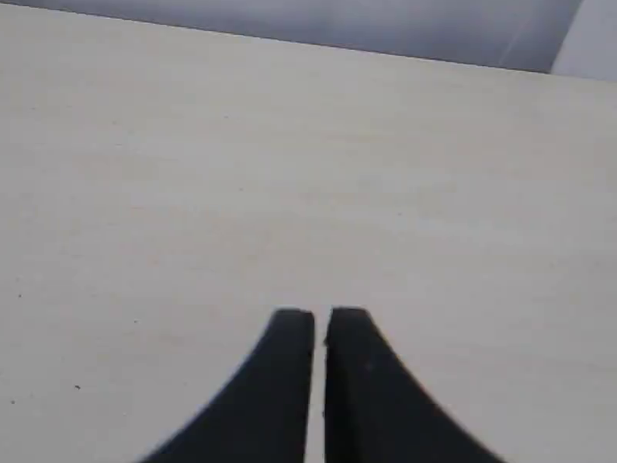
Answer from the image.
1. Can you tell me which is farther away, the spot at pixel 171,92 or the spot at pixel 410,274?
the spot at pixel 171,92
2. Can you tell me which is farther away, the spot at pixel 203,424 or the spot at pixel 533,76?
the spot at pixel 533,76
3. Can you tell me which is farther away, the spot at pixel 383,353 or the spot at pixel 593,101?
the spot at pixel 593,101
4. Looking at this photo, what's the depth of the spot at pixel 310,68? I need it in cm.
62 cm
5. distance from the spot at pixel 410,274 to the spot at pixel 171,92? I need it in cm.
26 cm
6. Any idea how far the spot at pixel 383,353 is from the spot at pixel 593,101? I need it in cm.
63 cm
